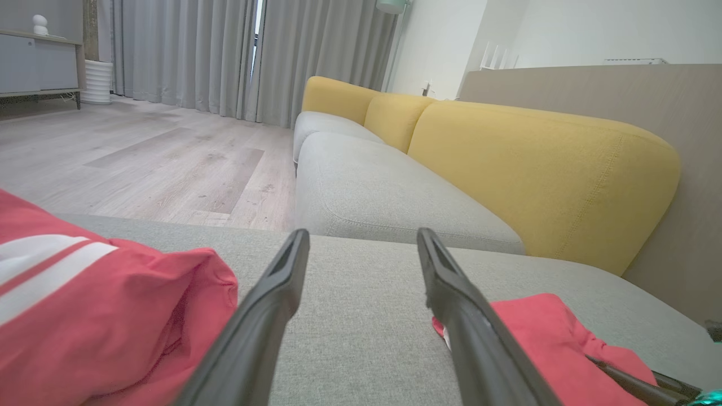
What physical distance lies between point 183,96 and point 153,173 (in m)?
2.229

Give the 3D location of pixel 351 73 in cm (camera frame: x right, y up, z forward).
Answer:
(-12.0, 169.5, 326.5)

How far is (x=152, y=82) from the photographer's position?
284.2 cm

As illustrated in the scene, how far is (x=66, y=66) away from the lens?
1.787 m

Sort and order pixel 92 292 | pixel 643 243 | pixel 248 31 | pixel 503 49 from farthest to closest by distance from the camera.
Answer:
pixel 248 31 → pixel 503 49 → pixel 643 243 → pixel 92 292

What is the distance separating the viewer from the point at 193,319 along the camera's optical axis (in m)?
0.160

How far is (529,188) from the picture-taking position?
784 mm

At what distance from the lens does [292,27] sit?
2.950 m

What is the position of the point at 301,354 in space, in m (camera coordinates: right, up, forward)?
(-0.044, -0.102, 0.201)

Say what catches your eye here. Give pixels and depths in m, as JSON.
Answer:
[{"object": "crumpled garment", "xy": [84, 327], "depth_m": 0.110}]

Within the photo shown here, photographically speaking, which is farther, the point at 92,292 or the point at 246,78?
the point at 246,78

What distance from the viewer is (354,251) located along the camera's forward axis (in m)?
0.367

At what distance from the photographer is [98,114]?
1992 mm

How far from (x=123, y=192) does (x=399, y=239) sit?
114.4cm

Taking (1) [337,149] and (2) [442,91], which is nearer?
(1) [337,149]

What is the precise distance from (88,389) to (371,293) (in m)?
0.217

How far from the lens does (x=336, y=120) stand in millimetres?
2077

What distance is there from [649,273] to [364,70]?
327.0 centimetres
